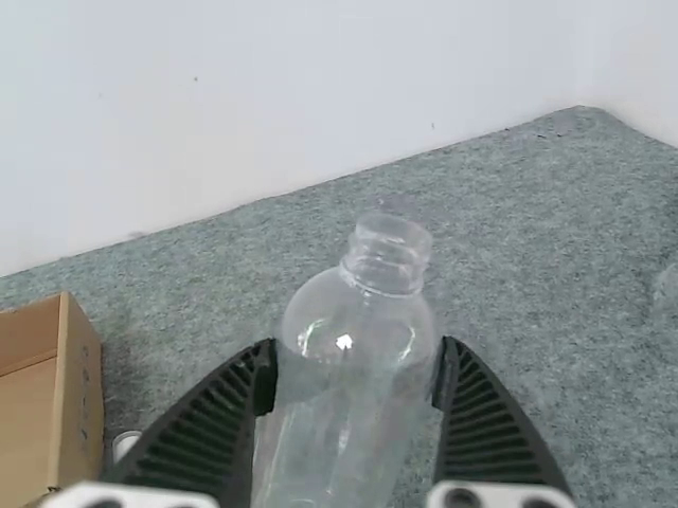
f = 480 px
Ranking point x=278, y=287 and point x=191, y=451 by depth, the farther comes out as point x=278, y=287.
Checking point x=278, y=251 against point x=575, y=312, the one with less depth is point x=575, y=312.
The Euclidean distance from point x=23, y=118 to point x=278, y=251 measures 0.227 m.
